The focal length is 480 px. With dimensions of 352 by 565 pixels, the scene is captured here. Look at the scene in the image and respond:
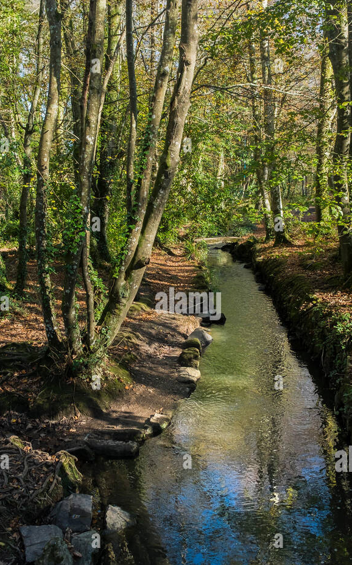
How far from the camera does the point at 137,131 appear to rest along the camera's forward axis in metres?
16.2

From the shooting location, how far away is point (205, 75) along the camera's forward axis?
697 inches

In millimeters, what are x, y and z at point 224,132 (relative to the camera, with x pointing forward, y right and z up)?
(16067, 1589, 4840)

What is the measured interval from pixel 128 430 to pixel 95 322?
255cm

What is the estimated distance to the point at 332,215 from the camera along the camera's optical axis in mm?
11355

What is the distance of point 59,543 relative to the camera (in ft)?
16.7

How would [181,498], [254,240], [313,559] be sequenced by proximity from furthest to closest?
1. [254,240]
2. [181,498]
3. [313,559]

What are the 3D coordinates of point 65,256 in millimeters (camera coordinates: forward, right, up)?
(8404, -1913, 442)

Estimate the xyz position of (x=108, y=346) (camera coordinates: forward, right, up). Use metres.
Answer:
(9.49, -1.36, -1.30)

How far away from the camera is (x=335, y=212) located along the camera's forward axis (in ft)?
34.7

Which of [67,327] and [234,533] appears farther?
[67,327]

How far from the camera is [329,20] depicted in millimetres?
12620

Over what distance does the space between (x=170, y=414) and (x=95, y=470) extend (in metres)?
2.25

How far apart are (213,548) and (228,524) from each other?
52cm

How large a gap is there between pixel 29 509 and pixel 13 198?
70.9ft

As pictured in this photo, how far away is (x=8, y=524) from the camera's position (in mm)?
5459

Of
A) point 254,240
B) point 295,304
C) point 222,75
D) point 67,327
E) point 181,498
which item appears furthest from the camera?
point 254,240

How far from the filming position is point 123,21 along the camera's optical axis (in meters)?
16.5

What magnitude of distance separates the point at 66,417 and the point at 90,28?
6.46m

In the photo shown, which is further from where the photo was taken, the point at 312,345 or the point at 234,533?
the point at 312,345

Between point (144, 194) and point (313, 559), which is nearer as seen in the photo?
point (313, 559)

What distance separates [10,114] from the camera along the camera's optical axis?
574 inches

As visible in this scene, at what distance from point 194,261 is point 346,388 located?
14.6m
